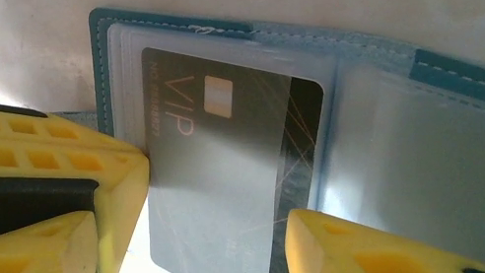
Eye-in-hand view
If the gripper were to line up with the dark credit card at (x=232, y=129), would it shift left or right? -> Right.
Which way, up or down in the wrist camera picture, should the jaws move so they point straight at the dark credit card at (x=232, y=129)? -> Up.
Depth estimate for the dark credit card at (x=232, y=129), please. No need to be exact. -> 11 cm.
